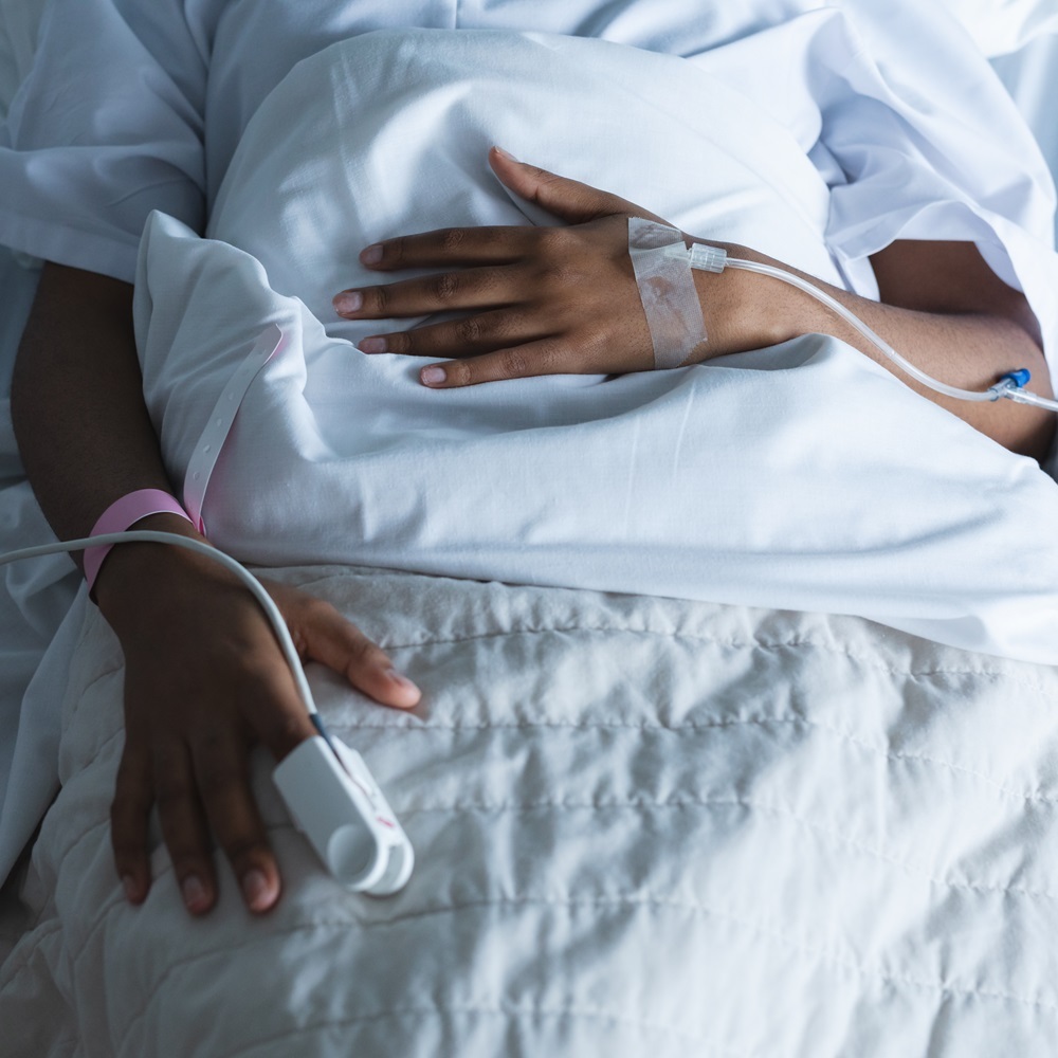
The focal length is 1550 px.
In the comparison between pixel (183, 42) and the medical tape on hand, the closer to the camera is the medical tape on hand.
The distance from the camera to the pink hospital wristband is 87 centimetres.
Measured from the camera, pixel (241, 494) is 85 centimetres away.
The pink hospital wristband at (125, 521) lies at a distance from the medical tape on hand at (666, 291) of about 35 centimetres.
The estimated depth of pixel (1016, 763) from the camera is 81 centimetres.
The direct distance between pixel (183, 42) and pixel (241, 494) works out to 41 centimetres.
